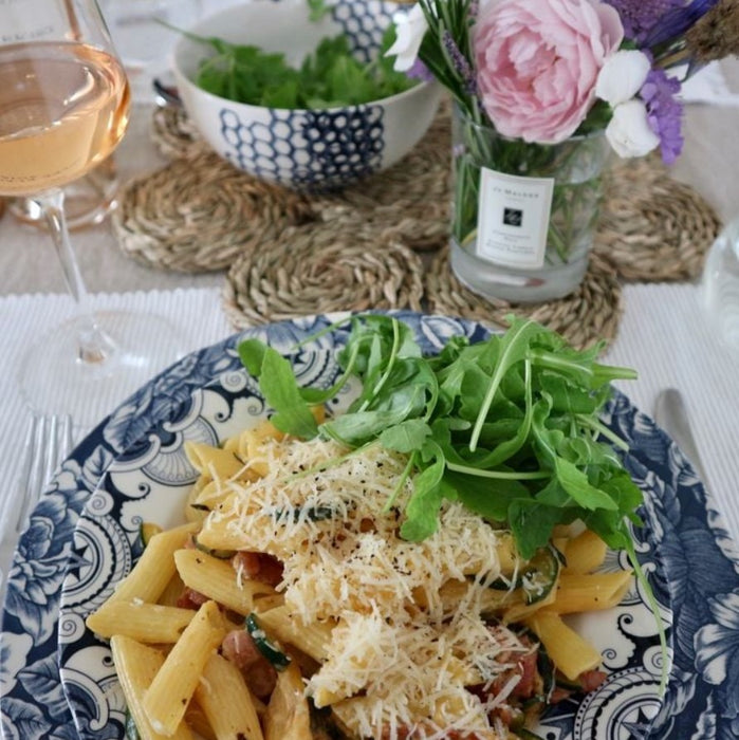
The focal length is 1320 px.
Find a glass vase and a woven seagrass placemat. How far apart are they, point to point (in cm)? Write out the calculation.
Glass vase: pixel (522, 211), depth ~ 63.3 cm
Woven seagrass placemat: pixel (388, 236), depth ~ 72.2 cm
Gap across the image ~ 6.3 cm
Depth gap = 72.2 - 63.3 = 8.9 cm
Straight-line distance = sqrt(gap across the image**2 + depth gap**2) = sqrt(6.3**2 + 8.9**2) = 10.9 cm
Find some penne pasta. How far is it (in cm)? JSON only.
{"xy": [183, 669], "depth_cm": 47.4}
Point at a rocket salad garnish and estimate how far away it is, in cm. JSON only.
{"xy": [479, 426], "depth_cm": 50.1}
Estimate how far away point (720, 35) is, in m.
0.54
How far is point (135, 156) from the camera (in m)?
0.81
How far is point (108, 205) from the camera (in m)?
0.77
